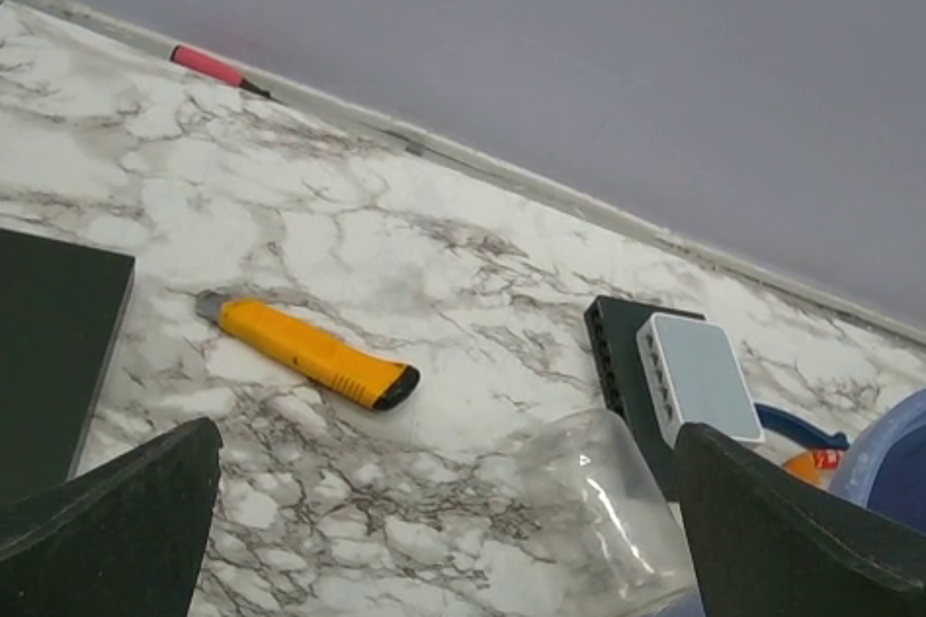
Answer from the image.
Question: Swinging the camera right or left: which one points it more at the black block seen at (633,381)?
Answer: Right.

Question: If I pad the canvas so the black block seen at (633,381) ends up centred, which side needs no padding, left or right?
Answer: Left.

